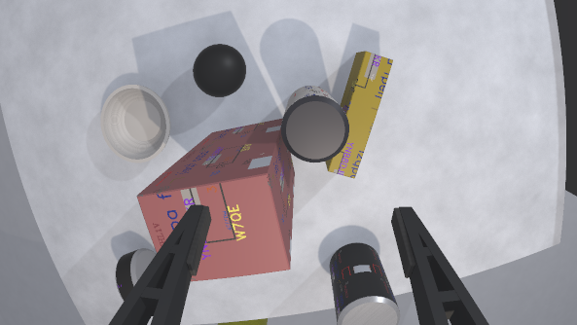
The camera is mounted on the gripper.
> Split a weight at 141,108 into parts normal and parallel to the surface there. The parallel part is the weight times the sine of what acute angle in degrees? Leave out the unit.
0
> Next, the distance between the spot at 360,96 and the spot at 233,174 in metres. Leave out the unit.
0.173
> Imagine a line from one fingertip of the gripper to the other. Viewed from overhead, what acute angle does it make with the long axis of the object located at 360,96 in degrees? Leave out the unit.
74
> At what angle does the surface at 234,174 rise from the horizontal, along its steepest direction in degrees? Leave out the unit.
89
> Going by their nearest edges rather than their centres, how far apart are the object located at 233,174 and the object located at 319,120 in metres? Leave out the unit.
0.006
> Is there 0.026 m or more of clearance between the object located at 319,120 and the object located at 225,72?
yep
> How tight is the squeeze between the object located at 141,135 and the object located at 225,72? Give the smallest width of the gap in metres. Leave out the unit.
0.046
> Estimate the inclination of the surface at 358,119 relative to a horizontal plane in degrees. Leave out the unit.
0
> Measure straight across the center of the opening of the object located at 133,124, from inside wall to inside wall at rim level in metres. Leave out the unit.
0.083
